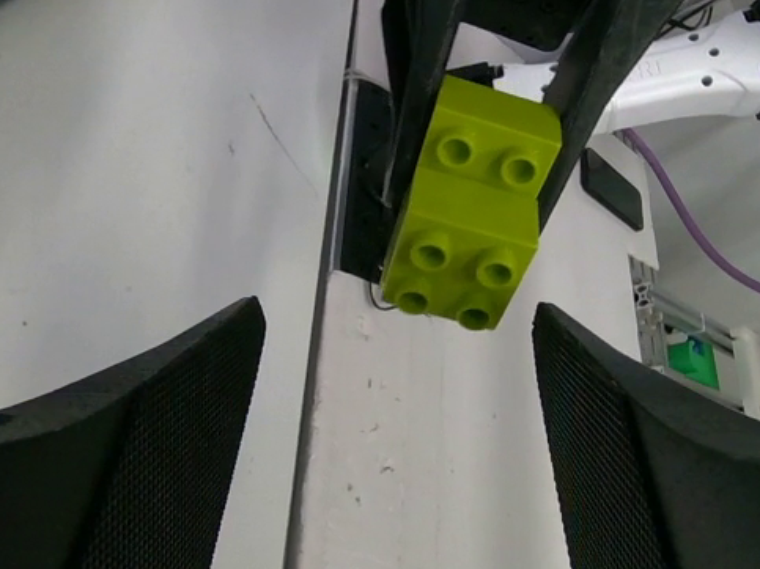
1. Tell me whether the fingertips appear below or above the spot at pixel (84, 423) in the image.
above
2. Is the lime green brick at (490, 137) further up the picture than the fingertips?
yes
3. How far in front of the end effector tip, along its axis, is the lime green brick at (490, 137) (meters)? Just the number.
0.029
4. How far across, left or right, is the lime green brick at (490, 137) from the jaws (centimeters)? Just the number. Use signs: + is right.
2.2
